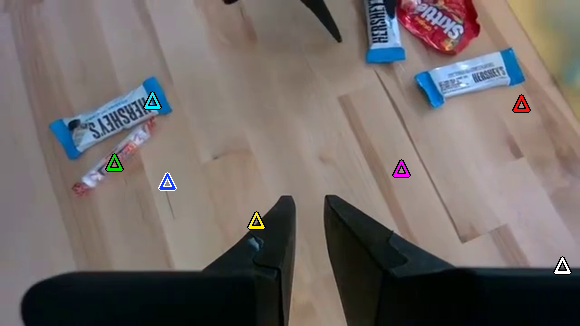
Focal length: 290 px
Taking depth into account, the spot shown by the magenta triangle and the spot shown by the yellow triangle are 129 mm apart.
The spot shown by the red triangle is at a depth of 265 mm.
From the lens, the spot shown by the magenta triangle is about 251 mm away.
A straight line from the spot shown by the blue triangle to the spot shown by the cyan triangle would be 70 mm long.
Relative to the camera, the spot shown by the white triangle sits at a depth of 236 mm.
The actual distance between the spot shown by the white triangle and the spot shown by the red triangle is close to 140 mm.
